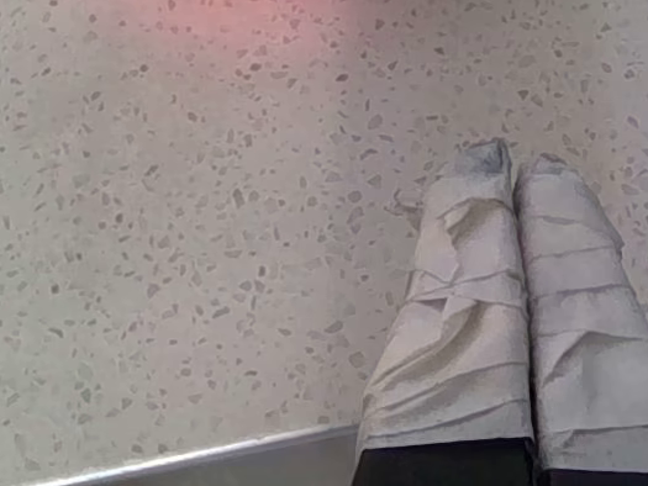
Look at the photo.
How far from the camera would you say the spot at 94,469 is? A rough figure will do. 265 mm
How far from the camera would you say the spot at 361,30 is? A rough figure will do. 288 mm
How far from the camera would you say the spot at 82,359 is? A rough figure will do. 273 mm
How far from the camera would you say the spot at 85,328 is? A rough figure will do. 276 mm
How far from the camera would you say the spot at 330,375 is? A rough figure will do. 262 mm
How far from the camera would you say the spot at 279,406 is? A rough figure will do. 261 mm
